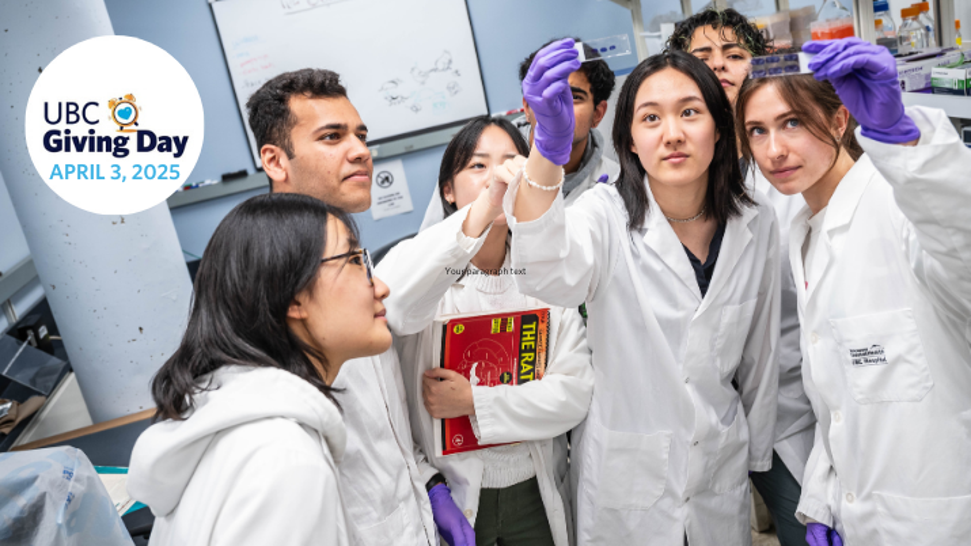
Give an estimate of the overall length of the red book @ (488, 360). approx. 0.3 m
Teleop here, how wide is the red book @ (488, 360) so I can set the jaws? approx. 0.2 m
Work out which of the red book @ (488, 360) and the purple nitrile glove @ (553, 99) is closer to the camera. the purple nitrile glove
